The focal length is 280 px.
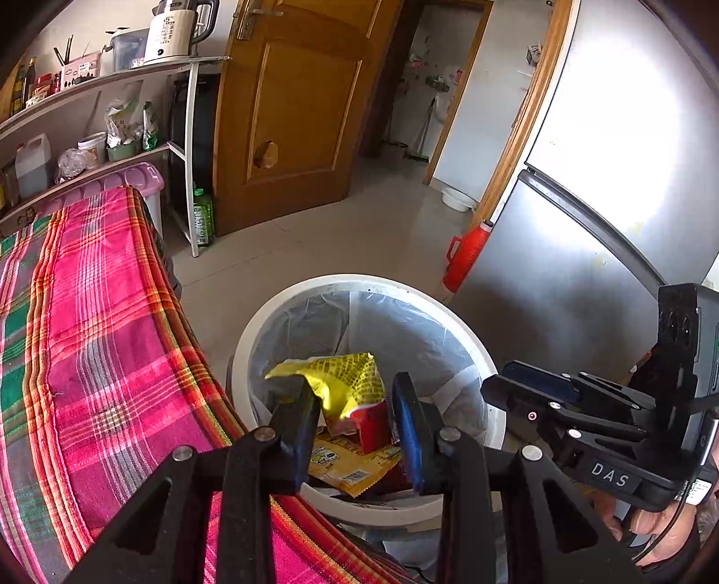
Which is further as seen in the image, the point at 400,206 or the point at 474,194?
the point at 474,194

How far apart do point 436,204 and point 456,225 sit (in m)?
0.31

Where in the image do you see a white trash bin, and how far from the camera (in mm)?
(251,351), 202 mm

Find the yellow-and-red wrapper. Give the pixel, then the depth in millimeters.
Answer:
[345,386], 104 millimeters

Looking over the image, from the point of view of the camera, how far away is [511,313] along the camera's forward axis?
1.904ft

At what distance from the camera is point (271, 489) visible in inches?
2.39

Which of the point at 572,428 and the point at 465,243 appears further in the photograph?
the point at 465,243

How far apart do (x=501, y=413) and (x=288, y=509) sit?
0.651 feet

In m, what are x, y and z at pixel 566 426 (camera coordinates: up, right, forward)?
(-0.062, 0.100, 0.095)

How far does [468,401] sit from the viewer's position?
25.8cm

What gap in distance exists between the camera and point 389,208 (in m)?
1.70

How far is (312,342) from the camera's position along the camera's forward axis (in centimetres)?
31.6

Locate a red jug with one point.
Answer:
(463,260)

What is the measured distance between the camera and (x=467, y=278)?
25.40 inches

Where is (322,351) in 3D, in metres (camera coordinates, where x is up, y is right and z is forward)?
(-0.073, -0.046, 0.335)

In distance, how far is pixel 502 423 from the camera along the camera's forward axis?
0.667 feet

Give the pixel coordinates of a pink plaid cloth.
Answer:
(88, 341)

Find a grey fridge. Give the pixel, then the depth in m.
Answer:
(586, 223), 0.395 m

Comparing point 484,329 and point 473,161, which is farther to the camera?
point 473,161

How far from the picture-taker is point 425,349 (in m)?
0.32

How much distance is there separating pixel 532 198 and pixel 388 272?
29.44 inches

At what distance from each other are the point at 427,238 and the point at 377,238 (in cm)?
34.2
